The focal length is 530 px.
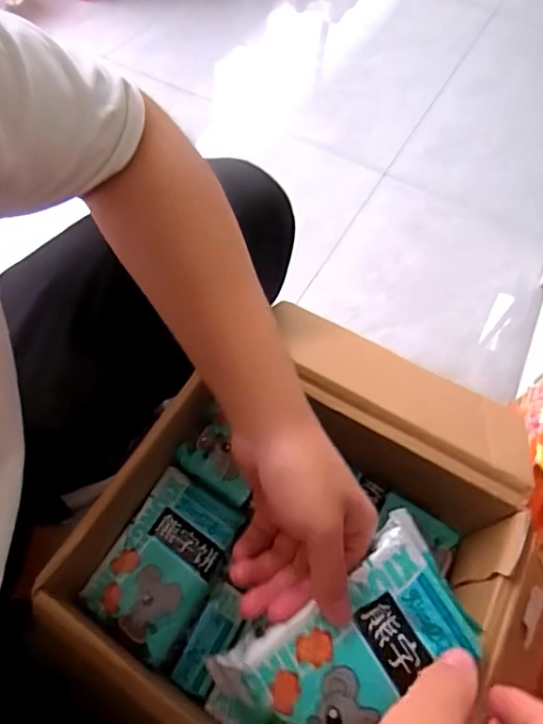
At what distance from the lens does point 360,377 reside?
1.609 ft

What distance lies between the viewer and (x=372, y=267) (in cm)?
98.2

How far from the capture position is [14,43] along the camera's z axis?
24.2 cm

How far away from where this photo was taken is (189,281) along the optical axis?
385 mm

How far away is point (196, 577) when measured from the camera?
0.504 meters

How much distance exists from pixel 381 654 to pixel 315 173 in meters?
0.931

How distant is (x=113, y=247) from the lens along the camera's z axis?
397 mm

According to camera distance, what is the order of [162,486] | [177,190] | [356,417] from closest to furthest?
1. [177,190]
2. [356,417]
3. [162,486]

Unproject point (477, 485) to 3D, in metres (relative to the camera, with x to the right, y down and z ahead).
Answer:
(0.156, 0.088, 0.460)

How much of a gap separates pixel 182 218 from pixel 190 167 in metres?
0.038

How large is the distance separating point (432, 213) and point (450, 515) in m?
0.674

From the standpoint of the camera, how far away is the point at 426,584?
38.2 cm

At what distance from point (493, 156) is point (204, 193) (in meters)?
0.968

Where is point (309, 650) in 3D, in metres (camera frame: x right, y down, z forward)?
(0.019, 0.162, 0.359)

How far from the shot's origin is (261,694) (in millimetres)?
353

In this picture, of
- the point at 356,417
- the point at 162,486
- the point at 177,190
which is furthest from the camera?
the point at 162,486

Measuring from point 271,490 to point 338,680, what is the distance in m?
0.109

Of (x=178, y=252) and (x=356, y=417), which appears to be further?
(x=356, y=417)

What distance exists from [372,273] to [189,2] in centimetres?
158.3

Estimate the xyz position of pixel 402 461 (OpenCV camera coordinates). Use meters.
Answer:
(0.106, 0.075, 0.484)

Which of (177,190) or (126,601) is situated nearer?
(177,190)

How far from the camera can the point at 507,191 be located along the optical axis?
3.578 ft

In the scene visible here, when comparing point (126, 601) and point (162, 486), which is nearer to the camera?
point (126, 601)
